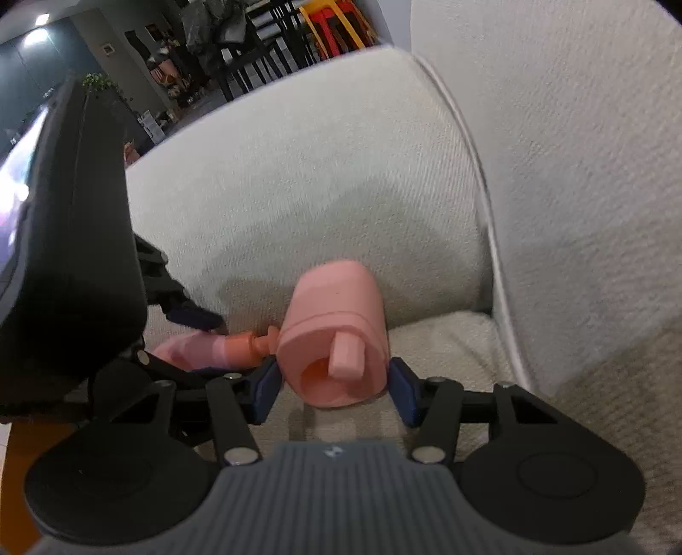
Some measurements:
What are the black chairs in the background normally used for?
They are used for sitting on.
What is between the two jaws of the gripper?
A pink, rounded, cup-shaped object is between the jaws.
How far is the pink cup-shaped toy near (337, 332) from me, looking through this camera? Reply in plain English.
125 millimeters.
Is the spot at pixel (389, 188) nearer the camera than the spot at pixel (325, 502), or is it the reverse? Reply in plain English.
I'd say the spot at pixel (325, 502).
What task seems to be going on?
Picking up a toy from a sofa
